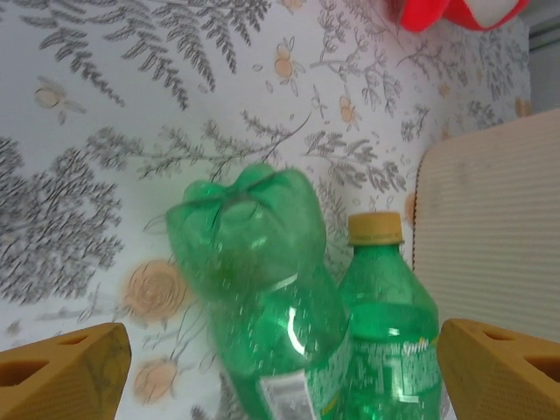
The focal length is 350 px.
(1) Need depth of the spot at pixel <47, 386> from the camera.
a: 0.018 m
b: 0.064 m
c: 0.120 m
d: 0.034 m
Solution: b
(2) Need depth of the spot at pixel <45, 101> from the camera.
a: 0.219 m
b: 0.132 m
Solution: b
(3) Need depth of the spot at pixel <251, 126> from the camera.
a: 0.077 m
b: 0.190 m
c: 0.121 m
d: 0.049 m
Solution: b
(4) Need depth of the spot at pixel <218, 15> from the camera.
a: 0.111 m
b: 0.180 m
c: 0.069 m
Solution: b
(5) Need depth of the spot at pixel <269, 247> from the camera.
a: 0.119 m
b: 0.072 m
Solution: a
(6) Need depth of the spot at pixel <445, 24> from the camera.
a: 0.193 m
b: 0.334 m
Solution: b
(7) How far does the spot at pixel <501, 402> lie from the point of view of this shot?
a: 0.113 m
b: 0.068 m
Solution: b
